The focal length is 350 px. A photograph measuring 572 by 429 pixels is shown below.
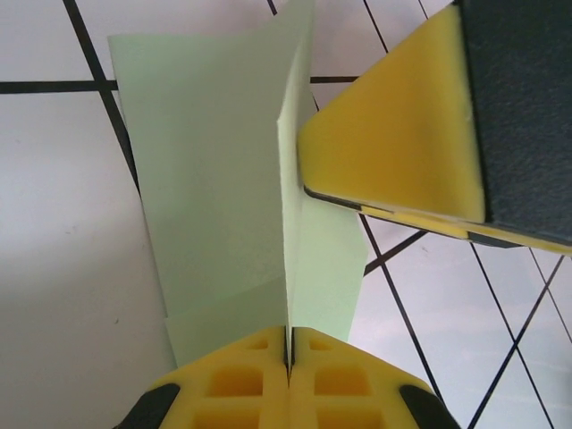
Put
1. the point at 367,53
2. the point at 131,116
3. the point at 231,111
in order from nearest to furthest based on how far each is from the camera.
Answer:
1. the point at 131,116
2. the point at 231,111
3. the point at 367,53

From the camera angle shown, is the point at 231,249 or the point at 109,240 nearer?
the point at 109,240

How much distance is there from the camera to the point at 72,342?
0.302 ft

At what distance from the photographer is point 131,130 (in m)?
0.12

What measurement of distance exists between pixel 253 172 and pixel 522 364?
23.2cm

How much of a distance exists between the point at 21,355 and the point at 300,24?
18.5cm

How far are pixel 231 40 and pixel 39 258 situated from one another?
0.389 feet

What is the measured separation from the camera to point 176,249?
0.12 meters

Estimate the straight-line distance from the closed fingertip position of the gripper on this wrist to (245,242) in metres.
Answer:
0.05

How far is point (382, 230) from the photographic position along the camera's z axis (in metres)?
0.19

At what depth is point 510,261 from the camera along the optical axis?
27.5 centimetres

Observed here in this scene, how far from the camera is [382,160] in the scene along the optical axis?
6.4cm

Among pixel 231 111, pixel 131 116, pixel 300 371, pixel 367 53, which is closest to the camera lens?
pixel 300 371

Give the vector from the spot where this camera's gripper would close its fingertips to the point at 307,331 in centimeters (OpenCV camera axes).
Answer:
(0.4, -0.6, -0.6)

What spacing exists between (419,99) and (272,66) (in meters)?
0.12

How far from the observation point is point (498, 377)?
0.21 meters

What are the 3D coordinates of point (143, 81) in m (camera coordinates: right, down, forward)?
(-0.051, -0.048, 0.126)

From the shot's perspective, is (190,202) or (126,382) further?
(190,202)

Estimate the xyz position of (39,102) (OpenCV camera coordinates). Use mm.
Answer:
(-72, -34, 104)

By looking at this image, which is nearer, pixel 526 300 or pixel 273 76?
pixel 273 76

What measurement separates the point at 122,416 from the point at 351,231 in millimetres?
117

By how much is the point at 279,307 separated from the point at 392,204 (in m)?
0.08

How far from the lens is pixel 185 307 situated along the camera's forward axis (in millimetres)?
112

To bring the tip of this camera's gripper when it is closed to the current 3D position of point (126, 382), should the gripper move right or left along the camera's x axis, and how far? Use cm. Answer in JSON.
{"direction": "left", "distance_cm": 4.5}

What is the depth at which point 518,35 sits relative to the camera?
0.05 meters

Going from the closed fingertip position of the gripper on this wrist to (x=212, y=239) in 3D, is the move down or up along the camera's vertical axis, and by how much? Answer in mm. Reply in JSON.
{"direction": "up", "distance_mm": 26}

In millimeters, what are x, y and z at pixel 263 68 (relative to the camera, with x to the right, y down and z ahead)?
(-10, -68, 163)
